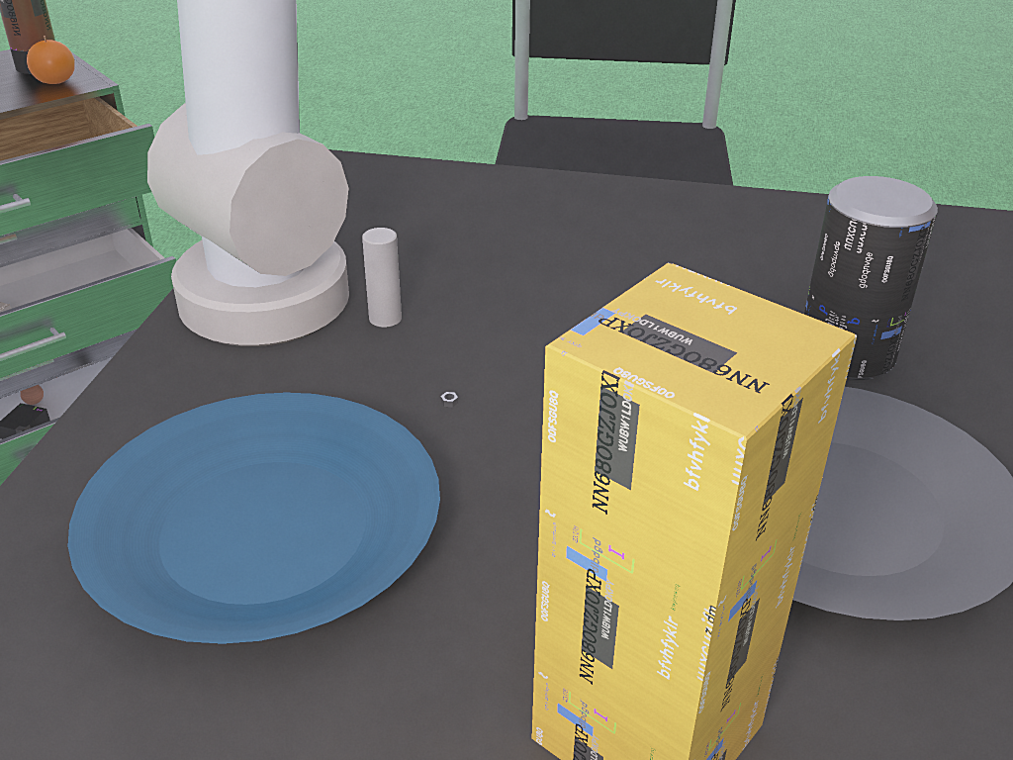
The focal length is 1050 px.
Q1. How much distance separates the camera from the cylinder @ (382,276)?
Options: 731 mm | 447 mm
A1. 731 mm

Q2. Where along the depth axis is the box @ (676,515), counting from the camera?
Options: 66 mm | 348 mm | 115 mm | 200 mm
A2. 348 mm

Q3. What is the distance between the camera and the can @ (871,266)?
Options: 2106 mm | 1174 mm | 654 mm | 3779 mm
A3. 654 mm

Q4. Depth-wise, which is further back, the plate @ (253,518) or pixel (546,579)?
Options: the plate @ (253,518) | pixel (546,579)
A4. the plate @ (253,518)

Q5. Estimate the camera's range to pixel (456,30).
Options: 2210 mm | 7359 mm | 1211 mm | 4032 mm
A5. 4032 mm

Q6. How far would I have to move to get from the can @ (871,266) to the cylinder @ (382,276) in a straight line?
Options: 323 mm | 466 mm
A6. 323 mm

